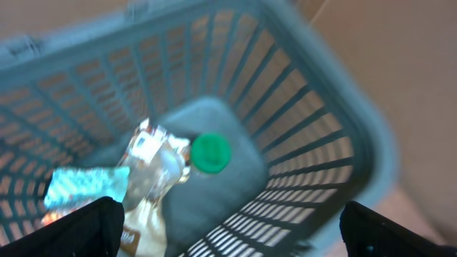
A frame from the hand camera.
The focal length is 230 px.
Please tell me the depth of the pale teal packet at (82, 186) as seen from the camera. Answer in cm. 36.7cm or so.
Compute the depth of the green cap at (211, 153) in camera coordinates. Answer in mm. Roughly 388mm from the viewpoint.
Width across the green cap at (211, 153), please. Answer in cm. I'd estimate 6.9cm.
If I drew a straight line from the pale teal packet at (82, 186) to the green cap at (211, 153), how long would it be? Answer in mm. roughly 212mm
